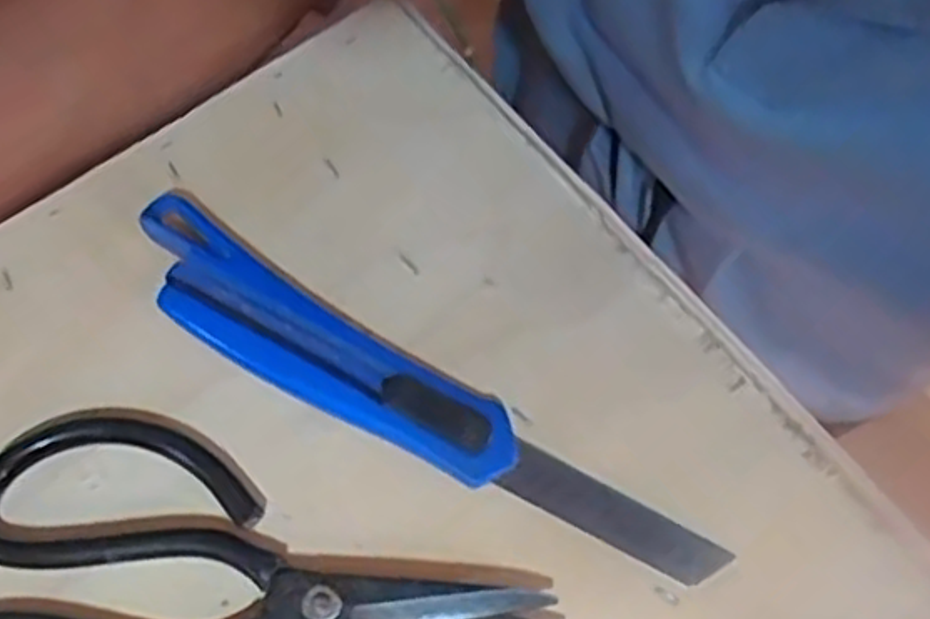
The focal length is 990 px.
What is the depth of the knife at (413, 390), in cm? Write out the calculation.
Edge pixels: (142, 225), (696, 586)
True span across the line of sight ~ 22.6 cm
Span in the image = sqrt((696 - 142)**2 + (586 - 225)**2) = 661 px
Depth = focal length * true span / span in the image = 990 * 22.6 / 661 = 33.8 cm
